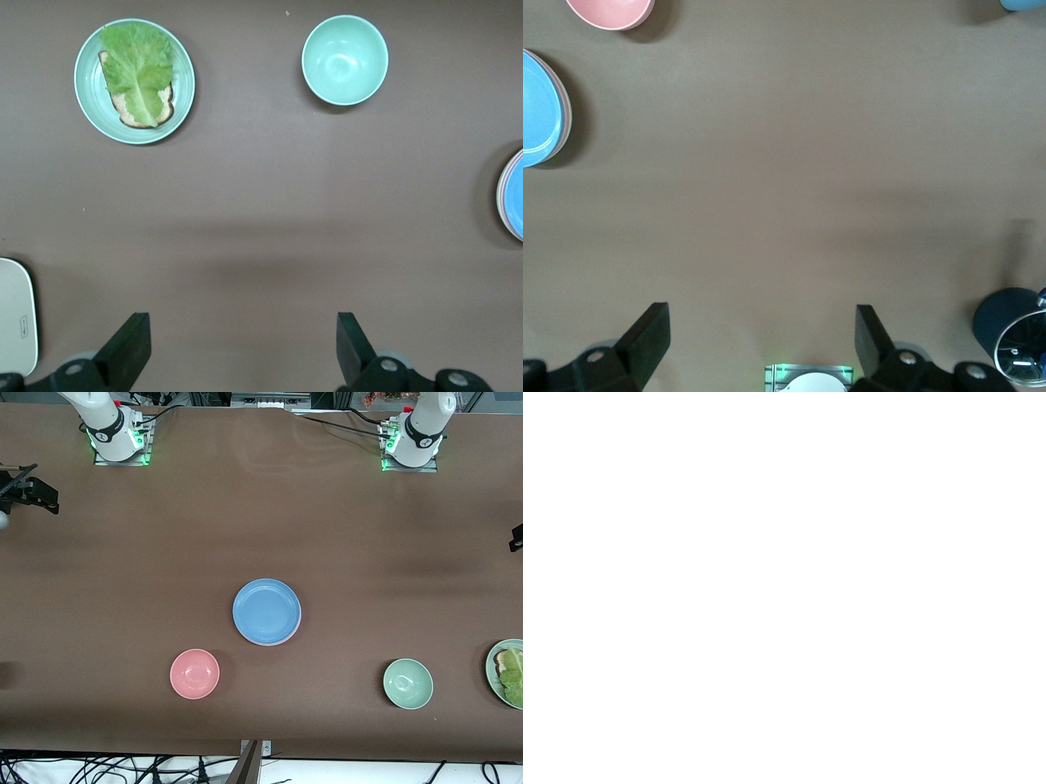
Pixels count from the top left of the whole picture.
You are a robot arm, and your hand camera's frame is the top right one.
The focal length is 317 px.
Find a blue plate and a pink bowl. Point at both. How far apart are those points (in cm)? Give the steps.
Blue plate: at (540, 107), depth ≈ 53.1 cm
Pink bowl: at (610, 12), depth ≈ 49.1 cm
Gap in the image plane ≈ 19.6 cm
Depth gap = 53.1 − 49.1 = 4.0 cm
Total distance = √(gap in the image plane² + depth gap²) = √(19.6² + 4.0²) = 20.0 cm
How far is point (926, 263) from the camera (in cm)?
62.0
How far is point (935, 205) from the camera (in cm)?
58.9
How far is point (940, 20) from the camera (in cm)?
50.9
